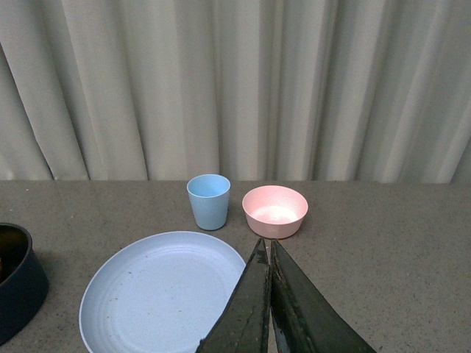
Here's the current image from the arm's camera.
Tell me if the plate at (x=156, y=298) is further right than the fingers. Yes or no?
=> No.
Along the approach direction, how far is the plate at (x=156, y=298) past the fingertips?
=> Around 7.6 in.
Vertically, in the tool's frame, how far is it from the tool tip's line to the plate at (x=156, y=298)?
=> 10.9 in down.
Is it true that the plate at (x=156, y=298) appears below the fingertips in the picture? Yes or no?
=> Yes.
